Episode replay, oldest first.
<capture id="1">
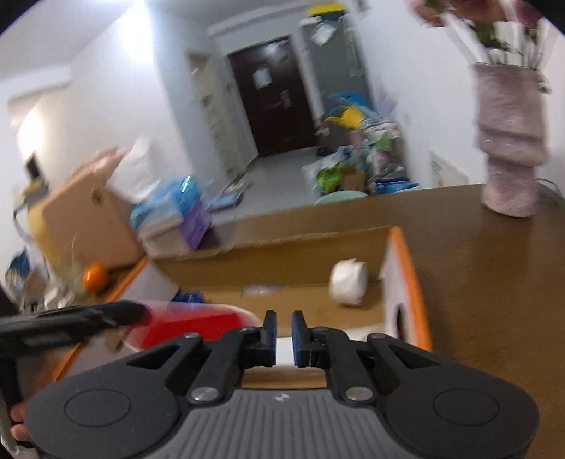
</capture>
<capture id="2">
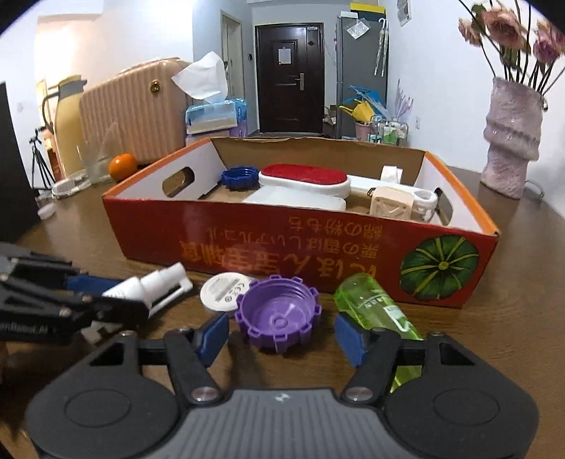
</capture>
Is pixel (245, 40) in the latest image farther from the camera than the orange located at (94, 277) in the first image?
yes

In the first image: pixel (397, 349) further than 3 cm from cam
yes

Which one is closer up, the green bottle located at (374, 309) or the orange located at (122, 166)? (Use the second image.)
the green bottle

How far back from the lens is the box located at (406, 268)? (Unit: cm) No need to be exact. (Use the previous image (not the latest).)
19 cm

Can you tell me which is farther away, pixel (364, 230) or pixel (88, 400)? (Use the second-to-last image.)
pixel (364, 230)

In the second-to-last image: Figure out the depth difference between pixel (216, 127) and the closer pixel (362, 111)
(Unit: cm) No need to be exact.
133 cm

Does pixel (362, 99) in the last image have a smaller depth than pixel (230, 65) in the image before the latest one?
yes

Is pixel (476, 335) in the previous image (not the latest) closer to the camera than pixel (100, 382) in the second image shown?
no

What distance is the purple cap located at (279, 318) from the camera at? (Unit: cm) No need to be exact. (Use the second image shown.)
16 cm

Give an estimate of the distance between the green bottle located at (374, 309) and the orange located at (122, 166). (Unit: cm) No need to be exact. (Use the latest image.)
52 cm

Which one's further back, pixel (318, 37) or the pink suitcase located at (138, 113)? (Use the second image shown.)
pixel (318, 37)

